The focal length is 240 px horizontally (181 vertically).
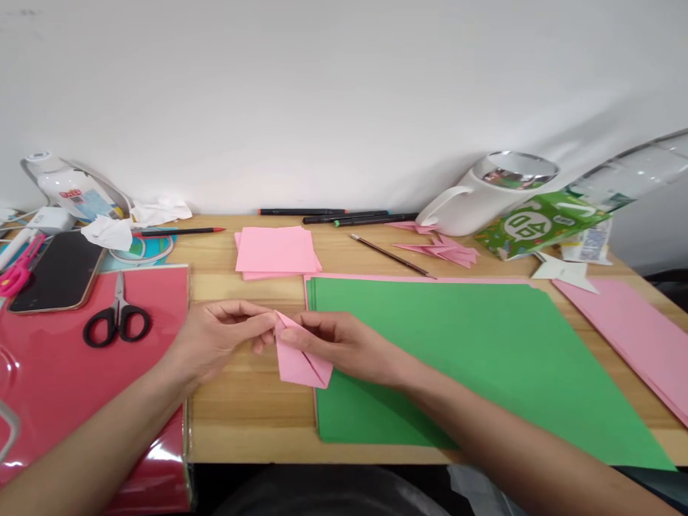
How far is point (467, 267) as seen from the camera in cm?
41.8

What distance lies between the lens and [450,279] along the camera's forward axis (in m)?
0.393

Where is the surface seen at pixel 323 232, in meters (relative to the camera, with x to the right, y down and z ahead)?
(-0.036, -0.055, 0.398)

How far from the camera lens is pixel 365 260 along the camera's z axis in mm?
375

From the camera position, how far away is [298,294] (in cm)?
31.0

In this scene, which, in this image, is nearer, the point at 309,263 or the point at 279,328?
the point at 279,328

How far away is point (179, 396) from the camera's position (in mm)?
155

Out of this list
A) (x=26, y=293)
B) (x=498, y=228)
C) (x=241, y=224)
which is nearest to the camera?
(x=26, y=293)

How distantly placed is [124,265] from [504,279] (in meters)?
0.528

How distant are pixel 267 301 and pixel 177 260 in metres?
0.158

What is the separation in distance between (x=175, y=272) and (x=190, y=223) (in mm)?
129

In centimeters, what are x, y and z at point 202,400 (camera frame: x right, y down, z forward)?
(-13.5, 18.8, 20.1)

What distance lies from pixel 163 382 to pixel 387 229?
39.5 cm

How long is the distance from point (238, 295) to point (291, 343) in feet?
0.419

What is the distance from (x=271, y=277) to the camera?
1.019 feet

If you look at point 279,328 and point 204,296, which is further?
point 204,296

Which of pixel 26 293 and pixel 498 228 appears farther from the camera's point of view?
pixel 498 228

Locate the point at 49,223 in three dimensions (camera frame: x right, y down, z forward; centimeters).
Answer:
(-41.6, -6.8, 22.9)

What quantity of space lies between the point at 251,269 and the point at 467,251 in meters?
0.309

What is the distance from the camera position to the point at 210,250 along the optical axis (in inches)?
12.53

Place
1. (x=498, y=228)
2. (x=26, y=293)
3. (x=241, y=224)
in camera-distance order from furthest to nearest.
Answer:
(x=498, y=228), (x=241, y=224), (x=26, y=293)

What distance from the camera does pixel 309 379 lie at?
0.691 feet

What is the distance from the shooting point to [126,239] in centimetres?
25.9
